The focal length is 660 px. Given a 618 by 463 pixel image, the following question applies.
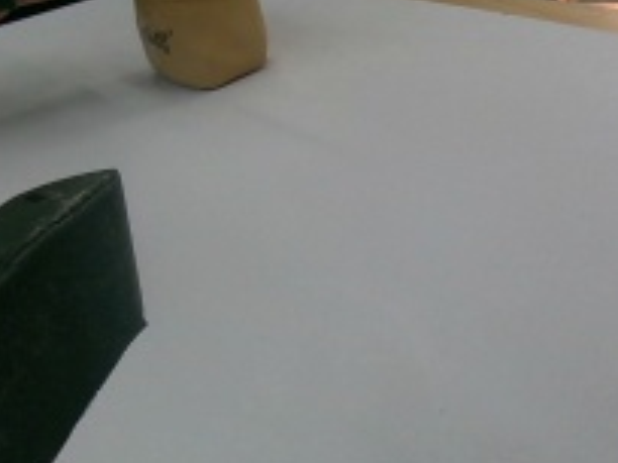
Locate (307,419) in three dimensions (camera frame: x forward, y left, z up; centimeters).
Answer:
(19.7, 0.0, -5.5)

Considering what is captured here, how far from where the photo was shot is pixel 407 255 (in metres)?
0.249

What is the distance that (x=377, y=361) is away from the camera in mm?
209

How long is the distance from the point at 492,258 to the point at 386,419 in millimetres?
79

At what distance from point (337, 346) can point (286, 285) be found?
0.040 meters

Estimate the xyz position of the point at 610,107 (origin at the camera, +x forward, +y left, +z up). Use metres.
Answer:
(0.313, -0.153, 0.063)

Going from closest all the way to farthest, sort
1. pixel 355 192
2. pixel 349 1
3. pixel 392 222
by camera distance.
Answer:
1. pixel 392 222
2. pixel 355 192
3. pixel 349 1

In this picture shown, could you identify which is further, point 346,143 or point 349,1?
point 349,1

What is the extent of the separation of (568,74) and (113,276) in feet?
1.073

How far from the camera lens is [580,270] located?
220 mm

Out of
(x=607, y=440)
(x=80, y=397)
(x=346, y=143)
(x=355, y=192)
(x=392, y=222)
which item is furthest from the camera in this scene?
(x=346, y=143)

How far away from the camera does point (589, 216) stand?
0.803ft

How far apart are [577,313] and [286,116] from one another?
21.8 cm

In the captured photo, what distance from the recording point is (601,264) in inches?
8.65

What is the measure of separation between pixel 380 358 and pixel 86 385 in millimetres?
136

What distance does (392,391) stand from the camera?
197mm

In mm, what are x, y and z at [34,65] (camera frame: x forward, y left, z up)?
(533, 202, 126)

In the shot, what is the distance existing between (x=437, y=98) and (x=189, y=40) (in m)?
0.156

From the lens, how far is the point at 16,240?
7.6cm

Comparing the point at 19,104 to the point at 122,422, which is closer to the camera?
the point at 122,422

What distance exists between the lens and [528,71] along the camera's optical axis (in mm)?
369

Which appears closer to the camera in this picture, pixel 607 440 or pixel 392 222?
pixel 607 440

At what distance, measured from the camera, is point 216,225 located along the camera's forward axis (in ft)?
0.973
